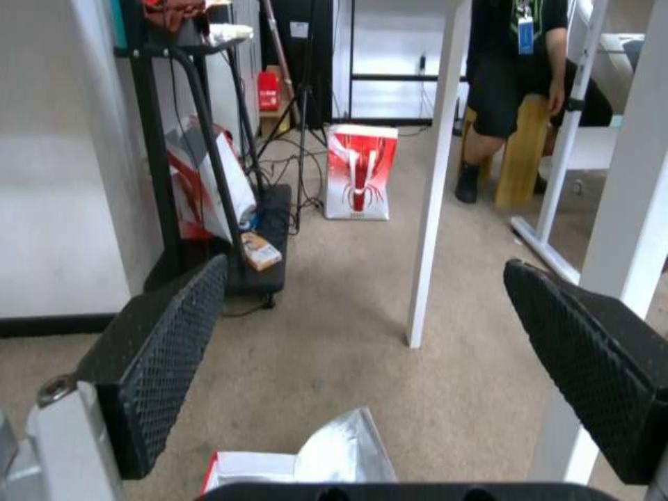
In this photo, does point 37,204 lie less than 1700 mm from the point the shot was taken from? Yes.
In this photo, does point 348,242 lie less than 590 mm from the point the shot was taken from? No.
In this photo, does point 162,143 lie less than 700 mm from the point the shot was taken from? No.
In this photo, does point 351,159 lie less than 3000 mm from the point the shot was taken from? Yes.
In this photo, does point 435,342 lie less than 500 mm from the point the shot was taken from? No.
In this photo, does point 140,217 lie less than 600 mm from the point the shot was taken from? No.
